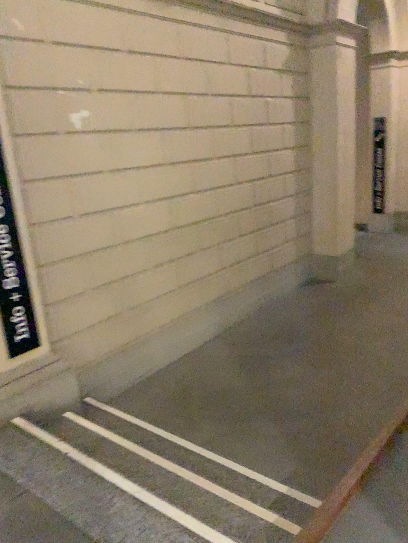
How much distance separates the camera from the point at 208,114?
4.29 meters

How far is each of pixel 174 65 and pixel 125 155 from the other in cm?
98

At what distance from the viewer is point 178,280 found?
13.9 ft

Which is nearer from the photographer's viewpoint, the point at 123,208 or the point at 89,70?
the point at 89,70

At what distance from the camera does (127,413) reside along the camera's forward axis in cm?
324

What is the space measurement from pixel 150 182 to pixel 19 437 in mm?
2163

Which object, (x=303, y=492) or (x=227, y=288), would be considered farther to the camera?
(x=227, y=288)

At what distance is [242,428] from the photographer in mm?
3043

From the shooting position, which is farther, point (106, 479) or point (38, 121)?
point (38, 121)

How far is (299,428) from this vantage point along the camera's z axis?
2990 mm

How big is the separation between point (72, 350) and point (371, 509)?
7.36 ft

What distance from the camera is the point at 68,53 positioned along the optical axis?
3.03 metres

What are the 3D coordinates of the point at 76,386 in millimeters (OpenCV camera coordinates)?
(-902, 861, 3219)

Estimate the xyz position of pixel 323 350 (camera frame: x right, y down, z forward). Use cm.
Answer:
(107, 76, 403)

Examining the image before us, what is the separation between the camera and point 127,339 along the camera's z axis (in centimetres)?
379

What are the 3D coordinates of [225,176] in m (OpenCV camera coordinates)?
(0.23, -0.91, 4.61)

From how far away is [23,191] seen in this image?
9.46 feet

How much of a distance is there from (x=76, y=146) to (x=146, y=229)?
928mm

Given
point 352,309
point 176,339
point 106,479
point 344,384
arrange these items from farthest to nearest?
point 352,309
point 176,339
point 344,384
point 106,479

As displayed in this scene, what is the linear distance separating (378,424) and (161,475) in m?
1.54

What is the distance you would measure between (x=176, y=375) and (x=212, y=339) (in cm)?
71

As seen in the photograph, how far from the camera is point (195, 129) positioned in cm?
416

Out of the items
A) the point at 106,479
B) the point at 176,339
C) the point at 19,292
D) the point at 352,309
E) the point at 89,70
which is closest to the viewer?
the point at 106,479
